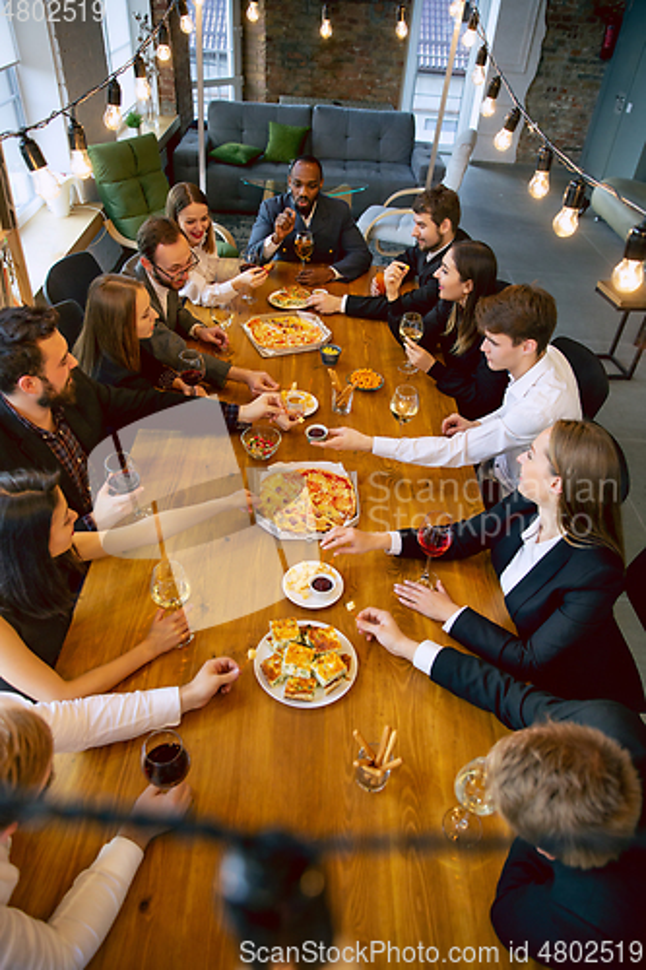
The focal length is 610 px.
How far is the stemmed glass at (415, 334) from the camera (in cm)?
258.8
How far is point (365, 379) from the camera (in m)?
2.520
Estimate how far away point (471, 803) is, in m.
1.217
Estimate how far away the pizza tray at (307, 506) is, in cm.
197.9
